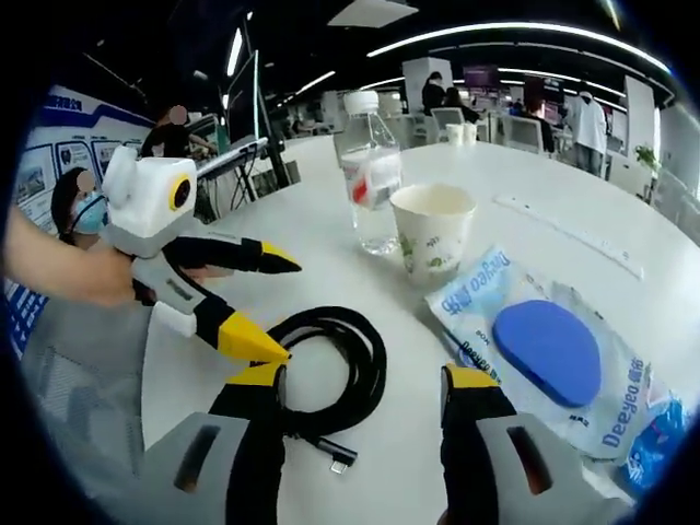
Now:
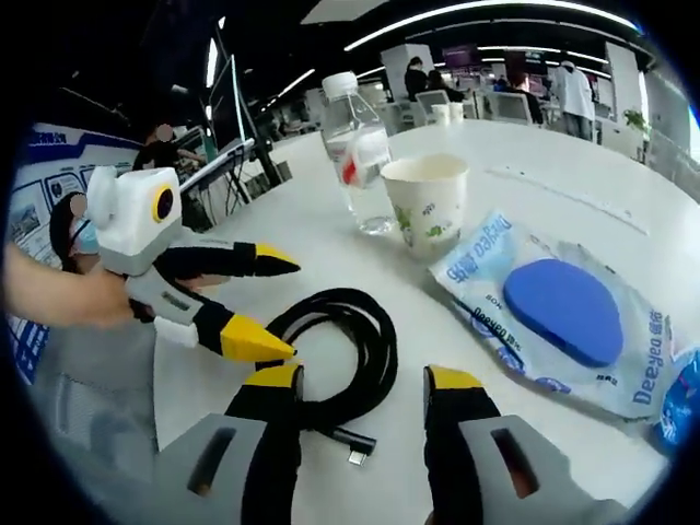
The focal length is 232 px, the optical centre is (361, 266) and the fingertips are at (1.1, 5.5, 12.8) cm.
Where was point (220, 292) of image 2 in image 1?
[223, 286]
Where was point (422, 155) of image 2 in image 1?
[432, 182]
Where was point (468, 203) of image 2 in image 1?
[470, 236]
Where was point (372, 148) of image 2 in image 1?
[385, 170]
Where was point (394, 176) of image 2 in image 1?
[403, 205]
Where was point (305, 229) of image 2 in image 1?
[309, 237]
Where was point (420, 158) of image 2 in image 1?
[430, 185]
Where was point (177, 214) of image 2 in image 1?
[191, 205]
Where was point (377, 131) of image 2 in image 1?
[392, 155]
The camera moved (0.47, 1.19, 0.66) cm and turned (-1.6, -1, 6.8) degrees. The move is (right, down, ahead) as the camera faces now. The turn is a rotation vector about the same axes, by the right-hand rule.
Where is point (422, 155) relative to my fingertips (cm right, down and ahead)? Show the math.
In image 1: (432, 182)
Lens distortion: too large to triangulate
Depth ≈ 19.1 cm
Right of the camera ≈ 5.7 cm
Down from the camera ≈ -10.2 cm
From the fingertips = (right, down, depth) - fingertips = (5.7, -10.2, 19.1) - (1.1, 5.5, 12.8) = (4.6, -15.7, 6.3) cm
Would the fingertips close on that exact spot? no
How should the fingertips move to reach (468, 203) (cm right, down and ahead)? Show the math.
In image 1: (470, 236)
Lens distortion: too large to triangulate
Depth ≈ 25.5 cm
Right of the camera ≈ 13.2 cm
Down from the camera ≈ -7.7 cm
From the fingertips = (right, down, depth) - fingertips = (13.2, -7.7, 25.5) - (1.1, 5.5, 12.8) = (12.1, -13.2, 12.7) cm
Would the fingertips close on that exact spot? no
